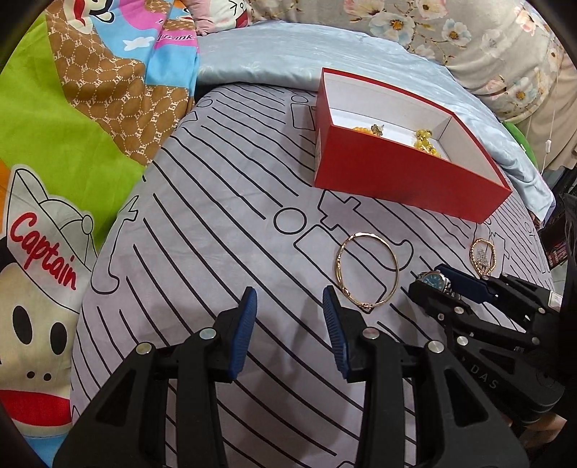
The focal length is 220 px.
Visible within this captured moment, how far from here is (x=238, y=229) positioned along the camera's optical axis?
16.3 centimetres

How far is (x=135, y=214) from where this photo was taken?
157mm

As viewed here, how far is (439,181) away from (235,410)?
0.24 m

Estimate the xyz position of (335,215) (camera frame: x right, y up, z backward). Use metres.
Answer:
(0.039, 0.016, -0.182)

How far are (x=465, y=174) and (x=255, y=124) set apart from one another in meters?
0.23

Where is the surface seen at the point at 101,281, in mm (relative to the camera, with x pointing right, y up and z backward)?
(-146, -37, -124)

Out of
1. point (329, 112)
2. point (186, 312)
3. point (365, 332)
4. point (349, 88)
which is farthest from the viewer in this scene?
point (349, 88)

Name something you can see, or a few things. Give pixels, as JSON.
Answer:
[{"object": "thin gold bangle", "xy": [368, 271]}]

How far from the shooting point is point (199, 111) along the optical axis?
0.830ft

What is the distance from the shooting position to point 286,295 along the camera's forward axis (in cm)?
14.3

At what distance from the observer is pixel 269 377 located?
114 mm

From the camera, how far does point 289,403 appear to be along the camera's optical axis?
0.349ft

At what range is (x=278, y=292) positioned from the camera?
0.467 feet

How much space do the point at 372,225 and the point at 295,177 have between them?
0.08 meters

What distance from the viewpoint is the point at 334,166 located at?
6.77 inches

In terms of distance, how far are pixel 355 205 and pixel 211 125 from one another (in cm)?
19.1

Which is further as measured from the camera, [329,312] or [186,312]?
[186,312]

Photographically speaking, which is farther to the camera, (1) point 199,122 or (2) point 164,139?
(2) point 164,139
